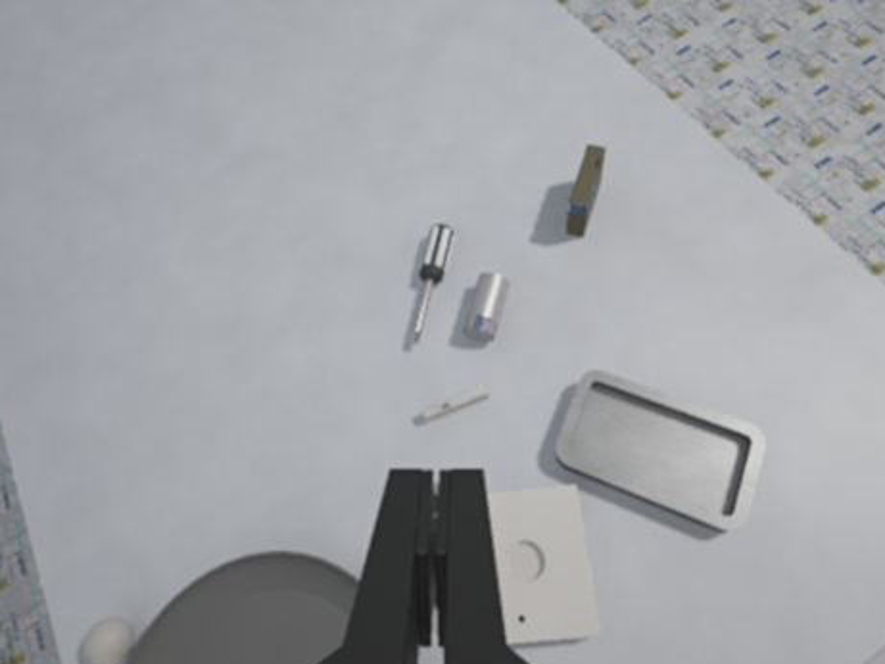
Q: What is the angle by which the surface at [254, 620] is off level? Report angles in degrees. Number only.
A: 0
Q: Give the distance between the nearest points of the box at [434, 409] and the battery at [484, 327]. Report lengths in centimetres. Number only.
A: 3.7
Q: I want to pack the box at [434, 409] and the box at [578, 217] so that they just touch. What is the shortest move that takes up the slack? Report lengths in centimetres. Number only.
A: 15.2
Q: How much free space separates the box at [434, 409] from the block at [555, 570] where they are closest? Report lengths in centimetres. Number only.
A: 6.1
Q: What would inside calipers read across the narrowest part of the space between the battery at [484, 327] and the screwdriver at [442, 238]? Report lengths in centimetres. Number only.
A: 2.9
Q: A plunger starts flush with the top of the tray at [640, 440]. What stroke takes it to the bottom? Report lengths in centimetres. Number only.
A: 1.1
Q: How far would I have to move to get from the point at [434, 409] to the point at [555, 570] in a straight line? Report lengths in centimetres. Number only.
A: 13.7
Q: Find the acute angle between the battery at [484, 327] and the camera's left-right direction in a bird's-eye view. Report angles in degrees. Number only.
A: 73
